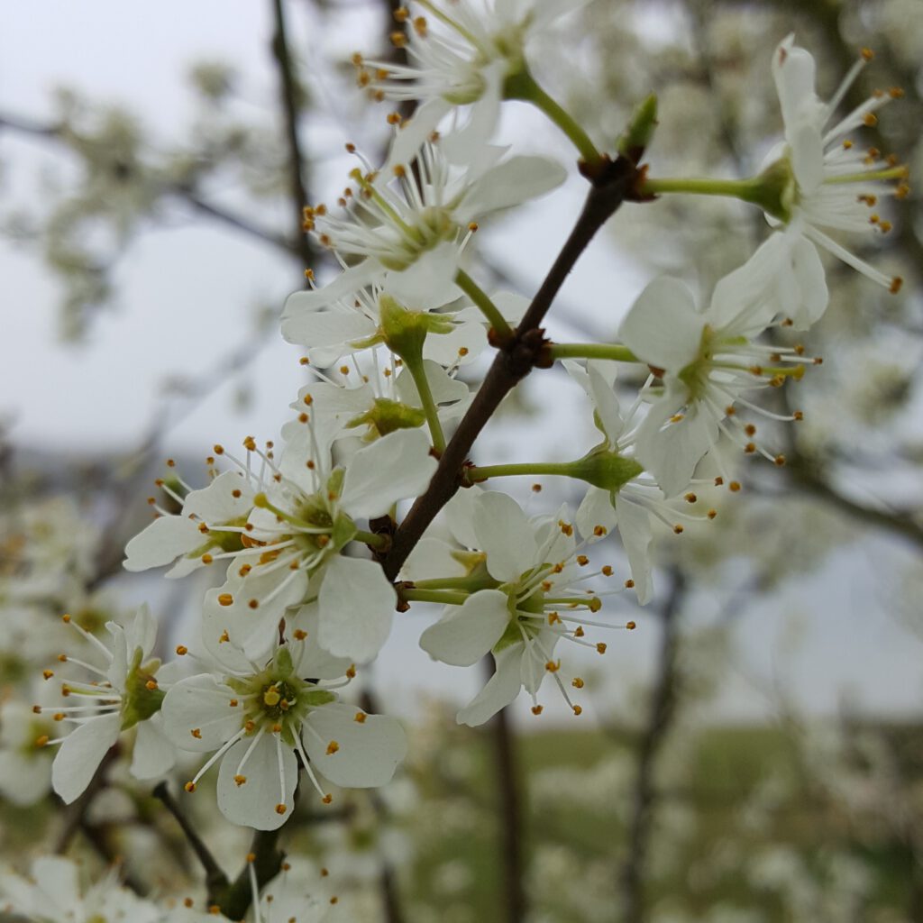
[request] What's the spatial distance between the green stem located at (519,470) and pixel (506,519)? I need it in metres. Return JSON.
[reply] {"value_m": 0.005}
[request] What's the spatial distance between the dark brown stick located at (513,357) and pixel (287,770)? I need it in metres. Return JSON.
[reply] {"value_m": 0.042}
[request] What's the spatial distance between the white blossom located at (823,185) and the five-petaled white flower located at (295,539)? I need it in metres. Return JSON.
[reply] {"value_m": 0.056}
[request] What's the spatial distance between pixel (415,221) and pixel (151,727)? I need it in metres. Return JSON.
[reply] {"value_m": 0.052}
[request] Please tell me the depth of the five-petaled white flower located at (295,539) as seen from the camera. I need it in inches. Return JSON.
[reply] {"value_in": 4.4}
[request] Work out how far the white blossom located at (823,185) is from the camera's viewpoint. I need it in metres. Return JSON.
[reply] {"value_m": 0.115}
